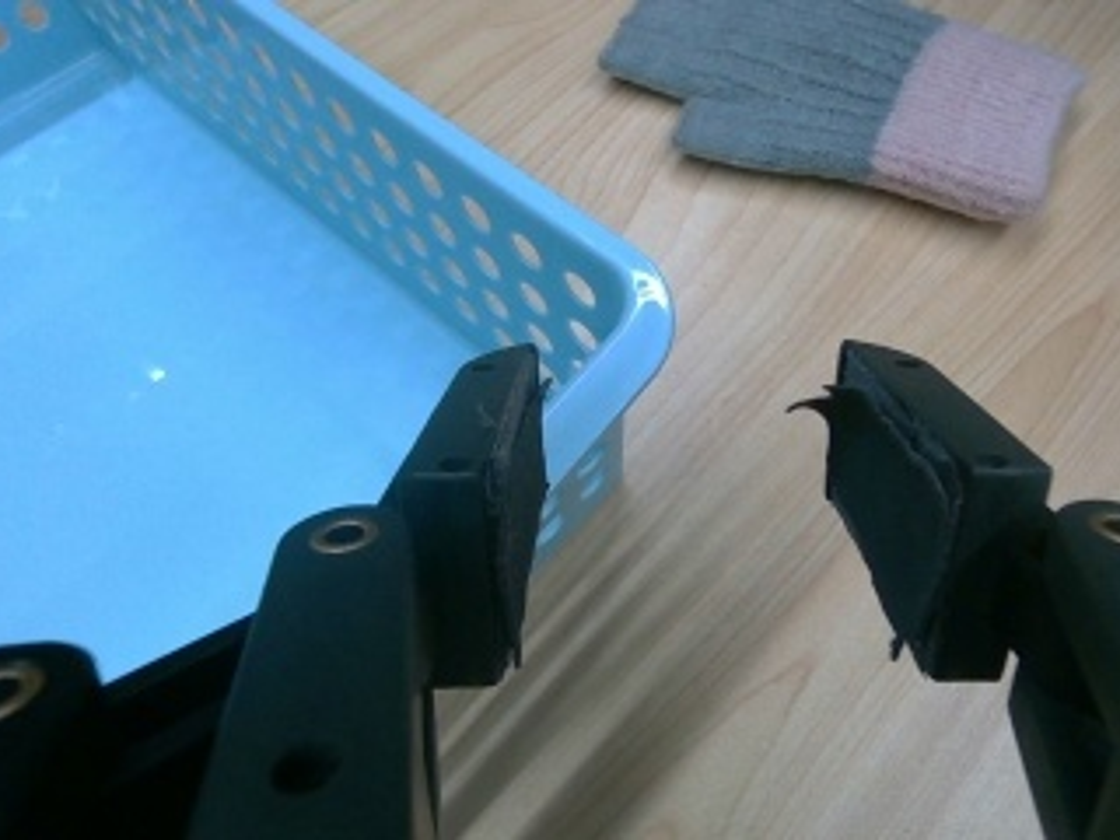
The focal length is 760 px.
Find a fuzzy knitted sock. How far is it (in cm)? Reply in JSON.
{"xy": [862, 92], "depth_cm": 26.1}
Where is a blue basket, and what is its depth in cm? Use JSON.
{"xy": [222, 250], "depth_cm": 24.4}
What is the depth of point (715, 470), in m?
0.209
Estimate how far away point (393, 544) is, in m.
0.073
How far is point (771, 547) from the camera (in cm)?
19.9
